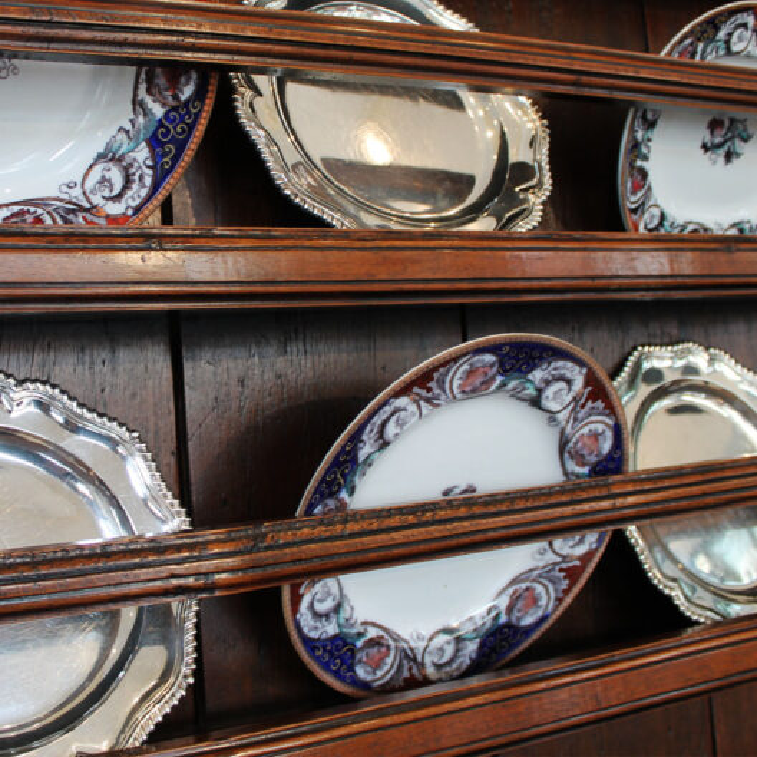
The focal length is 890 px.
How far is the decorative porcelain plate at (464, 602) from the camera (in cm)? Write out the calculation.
Opposite edges: (464, 342), (462, 677)
Real span ≈ 20.2 cm
Span in pixels = √((464 − 462)² + (677 − 342)²) = 335 px
Distance = focal length × real span / span in pixels = 890 × 20.2 / 335 = 53.7 cm
